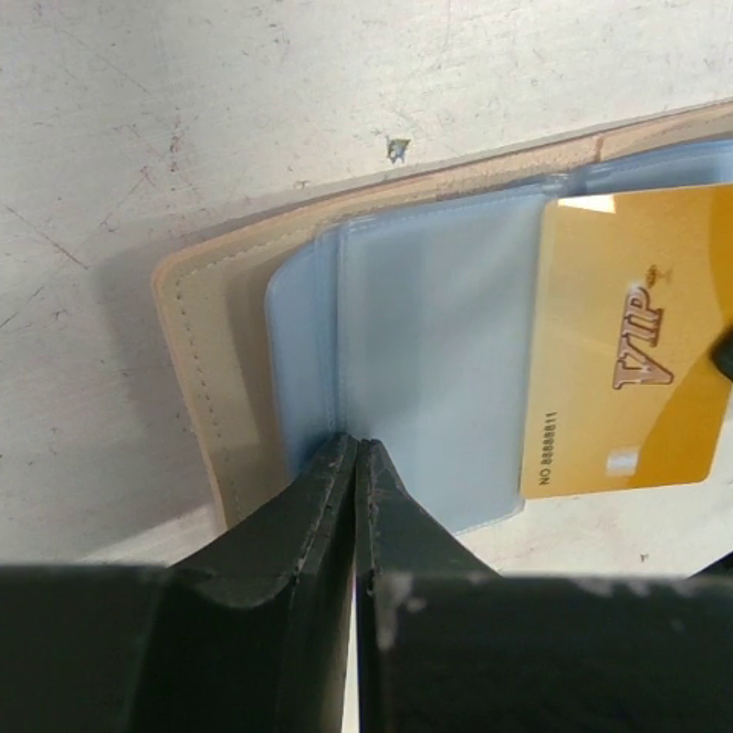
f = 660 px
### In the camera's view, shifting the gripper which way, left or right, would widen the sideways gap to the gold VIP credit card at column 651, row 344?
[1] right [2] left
2

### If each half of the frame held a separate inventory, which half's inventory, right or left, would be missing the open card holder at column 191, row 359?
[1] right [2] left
1

